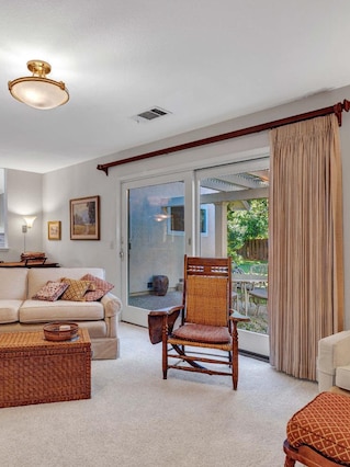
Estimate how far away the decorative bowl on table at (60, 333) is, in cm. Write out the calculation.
Edges: (43, 332), (78, 331)
Actual size ≈ 27.9 cm
Size in pixels = √((78 - 43)² + (332 - 331)²) = 35 px
Focal length ≈ 330 px
Distance = focal length · actual size / size in pixels = 330 · 27.9 / 35 = 263.1 cm
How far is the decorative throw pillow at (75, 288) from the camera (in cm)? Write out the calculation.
Edges: (62, 281), (88, 281)
Actual size ≈ 29.3 cm
Size in pixels = 88 - 62 = 26 px
Distance = focal length · actual size / size in pixels = 330 · 29.3 / 26 = 371.9 cm
